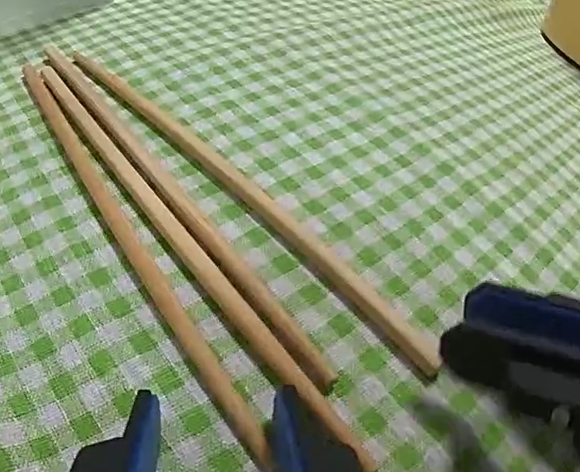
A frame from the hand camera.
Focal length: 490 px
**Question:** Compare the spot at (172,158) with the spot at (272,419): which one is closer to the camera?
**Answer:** the spot at (272,419)

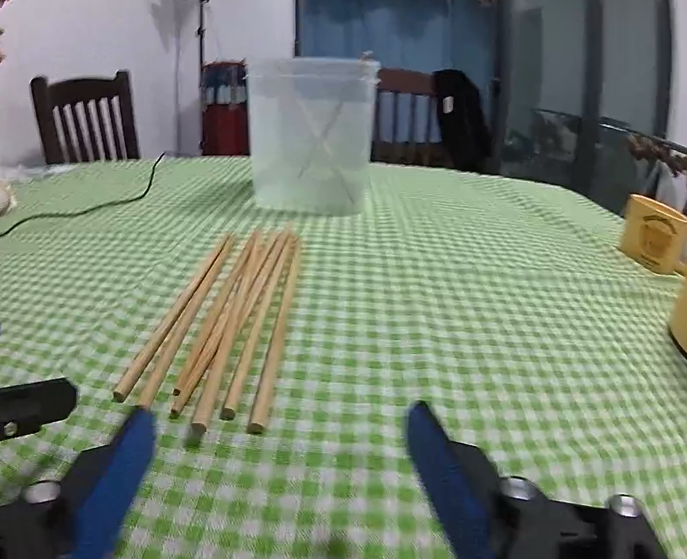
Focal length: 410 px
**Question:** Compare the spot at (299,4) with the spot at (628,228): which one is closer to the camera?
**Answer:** the spot at (628,228)

